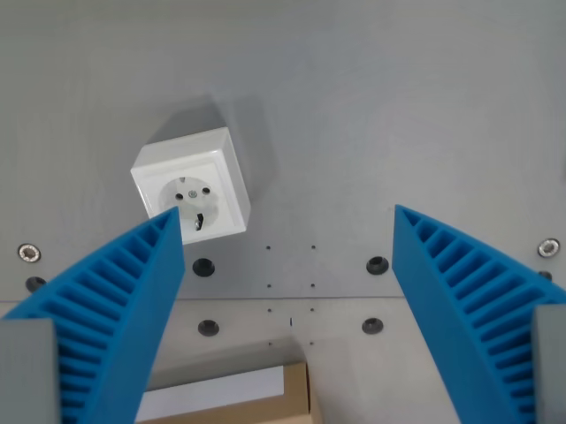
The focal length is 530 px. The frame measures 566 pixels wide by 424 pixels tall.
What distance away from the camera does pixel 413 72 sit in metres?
0.36

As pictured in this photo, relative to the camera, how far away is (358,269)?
43.3 cm

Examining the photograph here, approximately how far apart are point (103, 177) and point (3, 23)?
0.12 m

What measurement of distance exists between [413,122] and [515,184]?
0.309 feet

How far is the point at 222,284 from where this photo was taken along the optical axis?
1.436 ft

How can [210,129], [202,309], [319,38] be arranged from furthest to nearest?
[202,309], [210,129], [319,38]

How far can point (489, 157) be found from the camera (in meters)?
0.39

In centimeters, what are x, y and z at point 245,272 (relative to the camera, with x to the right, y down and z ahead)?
(-3.3, 4.5, 43.3)

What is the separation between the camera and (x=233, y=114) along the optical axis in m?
0.37

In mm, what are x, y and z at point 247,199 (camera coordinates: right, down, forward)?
(-28, -13, 391)

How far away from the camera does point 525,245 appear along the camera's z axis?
16.76 inches

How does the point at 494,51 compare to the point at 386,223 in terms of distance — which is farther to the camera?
the point at 386,223

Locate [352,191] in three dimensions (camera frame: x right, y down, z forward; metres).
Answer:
(0.050, -0.020, 0.402)

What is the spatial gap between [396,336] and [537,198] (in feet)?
0.53

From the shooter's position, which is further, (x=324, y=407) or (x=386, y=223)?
(x=324, y=407)

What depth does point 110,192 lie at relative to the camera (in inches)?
15.70

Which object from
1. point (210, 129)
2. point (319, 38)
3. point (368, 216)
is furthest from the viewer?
point (368, 216)

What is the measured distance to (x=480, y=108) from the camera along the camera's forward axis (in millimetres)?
375

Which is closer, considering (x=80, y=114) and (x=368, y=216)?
(x=80, y=114)

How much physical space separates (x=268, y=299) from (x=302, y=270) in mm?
39

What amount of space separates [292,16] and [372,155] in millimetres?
112

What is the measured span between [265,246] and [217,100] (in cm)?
12.2

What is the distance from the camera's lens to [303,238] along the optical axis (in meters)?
0.42
